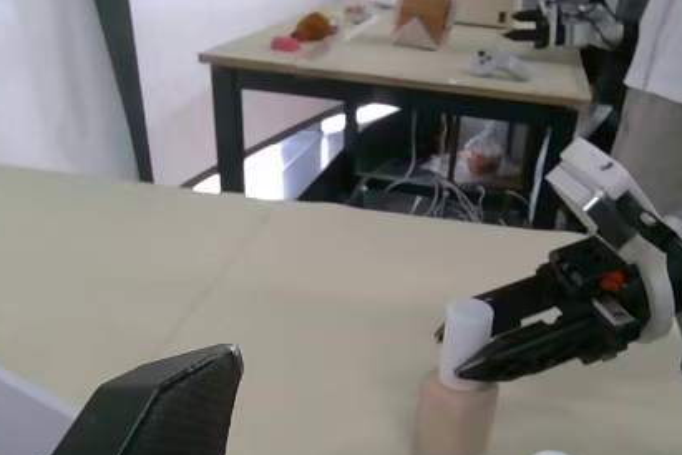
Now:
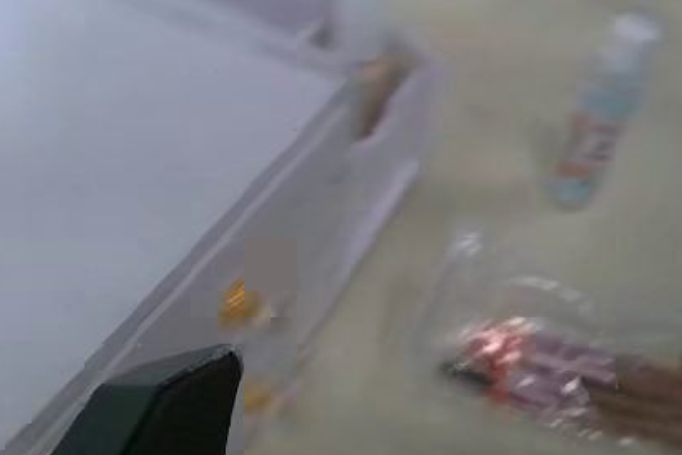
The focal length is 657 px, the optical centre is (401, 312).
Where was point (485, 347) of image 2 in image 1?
out of view
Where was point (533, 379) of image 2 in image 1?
out of view
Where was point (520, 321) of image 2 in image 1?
out of view
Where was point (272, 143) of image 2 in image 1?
out of view
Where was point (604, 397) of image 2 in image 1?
out of view
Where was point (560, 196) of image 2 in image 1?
out of view
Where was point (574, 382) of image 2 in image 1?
out of view
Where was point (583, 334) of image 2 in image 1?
out of view
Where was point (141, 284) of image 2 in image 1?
out of view
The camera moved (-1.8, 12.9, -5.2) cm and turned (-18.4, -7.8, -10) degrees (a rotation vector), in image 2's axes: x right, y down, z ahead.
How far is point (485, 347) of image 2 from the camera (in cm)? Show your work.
Same point in image 1: out of view, so can't triangulate
Estimated depth ~ 31.4 cm
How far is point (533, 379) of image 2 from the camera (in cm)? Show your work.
Same point in image 1: out of view, so can't triangulate
Estimated depth ~ 30.5 cm
